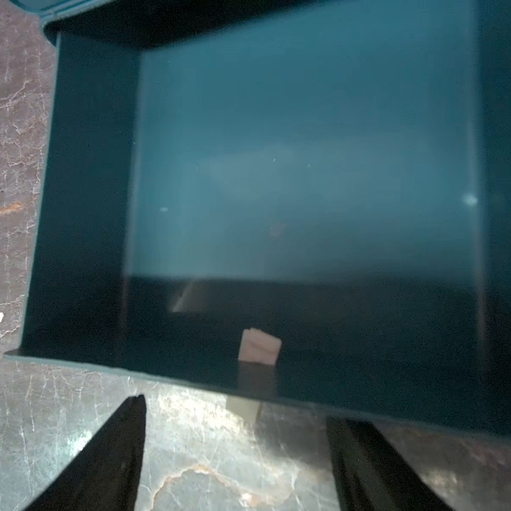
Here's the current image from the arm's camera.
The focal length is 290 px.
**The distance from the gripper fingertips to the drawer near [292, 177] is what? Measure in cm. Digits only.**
10.8

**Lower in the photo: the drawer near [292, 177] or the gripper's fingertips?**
the gripper's fingertips

